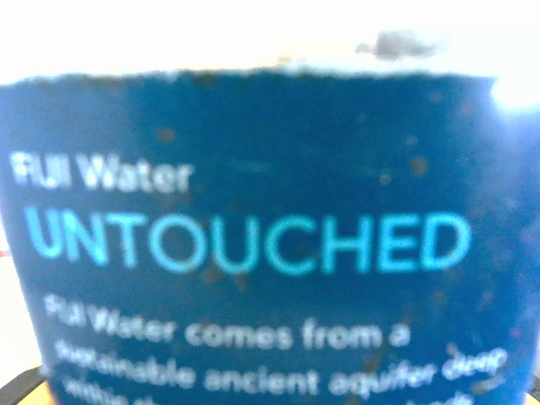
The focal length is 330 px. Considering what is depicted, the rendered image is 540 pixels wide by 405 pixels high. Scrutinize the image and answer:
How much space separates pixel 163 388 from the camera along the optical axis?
5.3 centimetres
